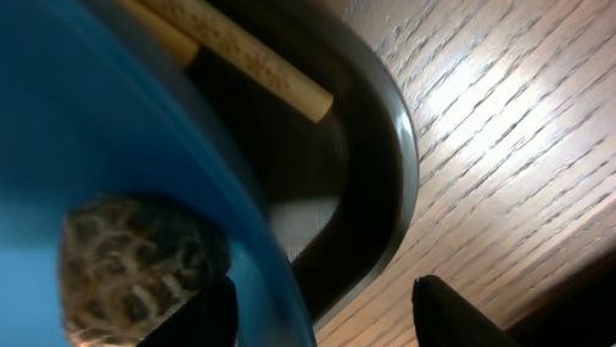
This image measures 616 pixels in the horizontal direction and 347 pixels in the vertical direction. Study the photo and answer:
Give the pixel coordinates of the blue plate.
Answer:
(32,119)

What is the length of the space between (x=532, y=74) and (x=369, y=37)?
4.1 centimetres

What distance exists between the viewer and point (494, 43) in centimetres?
8.7

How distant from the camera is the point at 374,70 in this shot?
0.085 meters

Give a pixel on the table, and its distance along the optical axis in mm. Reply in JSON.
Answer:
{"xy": [518, 119], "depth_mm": 97}

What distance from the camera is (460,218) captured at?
0.370ft

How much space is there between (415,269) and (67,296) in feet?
0.302

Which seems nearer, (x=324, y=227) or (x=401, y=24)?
(x=401, y=24)

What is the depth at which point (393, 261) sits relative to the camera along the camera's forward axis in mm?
121

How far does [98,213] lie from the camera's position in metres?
0.086

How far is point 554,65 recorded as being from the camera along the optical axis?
0.294ft

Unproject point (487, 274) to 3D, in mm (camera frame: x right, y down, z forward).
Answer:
(57, 32, 124)

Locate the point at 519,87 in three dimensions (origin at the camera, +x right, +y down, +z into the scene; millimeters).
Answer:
(51, -21, 93)

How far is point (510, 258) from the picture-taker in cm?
12.1

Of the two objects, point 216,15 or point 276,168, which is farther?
point 276,168

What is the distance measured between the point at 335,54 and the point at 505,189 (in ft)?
0.206

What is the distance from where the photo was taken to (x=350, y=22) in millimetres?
85

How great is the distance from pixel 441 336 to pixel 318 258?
0.045 meters
